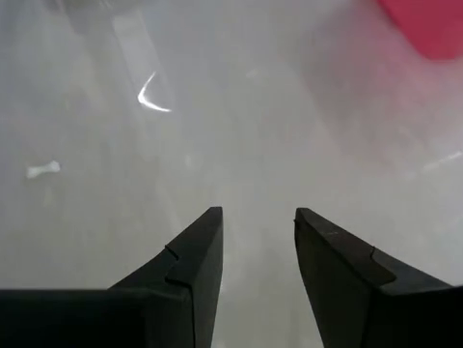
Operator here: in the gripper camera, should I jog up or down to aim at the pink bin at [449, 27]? up
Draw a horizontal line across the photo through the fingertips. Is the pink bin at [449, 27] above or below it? above
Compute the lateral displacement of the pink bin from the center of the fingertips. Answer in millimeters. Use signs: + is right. 135
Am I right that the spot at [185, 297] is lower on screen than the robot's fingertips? yes
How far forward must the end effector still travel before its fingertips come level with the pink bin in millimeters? 141
